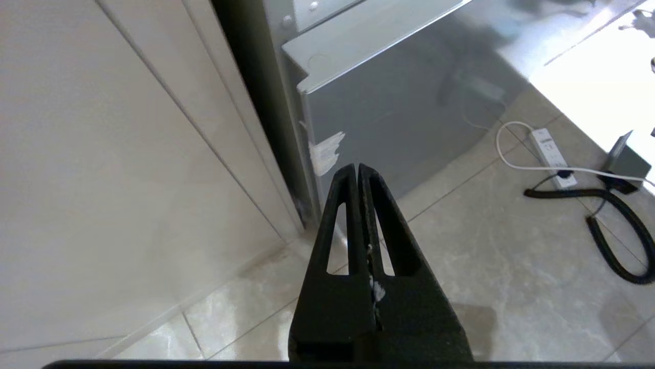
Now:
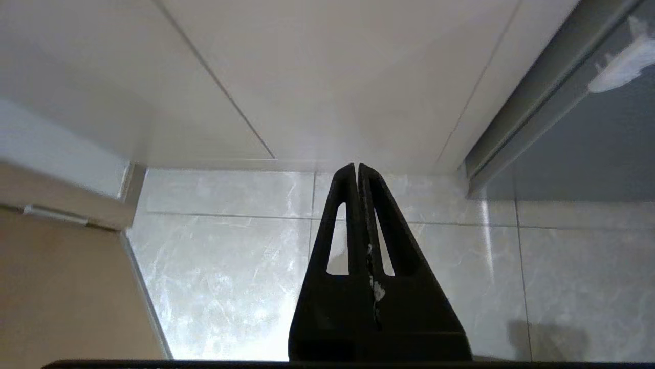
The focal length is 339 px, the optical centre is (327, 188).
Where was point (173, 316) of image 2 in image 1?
out of view
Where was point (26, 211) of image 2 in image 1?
out of view
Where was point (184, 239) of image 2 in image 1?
out of view
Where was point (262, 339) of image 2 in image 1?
out of view
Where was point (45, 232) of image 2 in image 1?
out of view
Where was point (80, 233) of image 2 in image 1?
out of view
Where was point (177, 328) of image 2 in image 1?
out of view
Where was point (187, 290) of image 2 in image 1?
out of view
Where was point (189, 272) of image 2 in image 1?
out of view
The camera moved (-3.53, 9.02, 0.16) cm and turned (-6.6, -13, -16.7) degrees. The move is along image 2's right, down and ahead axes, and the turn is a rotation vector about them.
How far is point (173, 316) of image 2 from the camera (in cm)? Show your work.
Same point in image 1: out of view, so can't triangulate
Depth by eye: about 97.4 cm
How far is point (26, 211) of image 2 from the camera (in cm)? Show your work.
Same point in image 1: out of view, so can't triangulate
Depth by eye: about 79.5 cm
